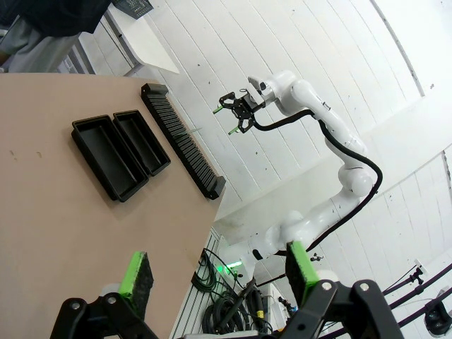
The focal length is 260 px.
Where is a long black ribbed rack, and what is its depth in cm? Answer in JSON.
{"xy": [210, 183], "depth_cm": 93.0}
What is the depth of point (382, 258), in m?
2.019
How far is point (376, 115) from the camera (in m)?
1.759
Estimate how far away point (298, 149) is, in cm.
193.4
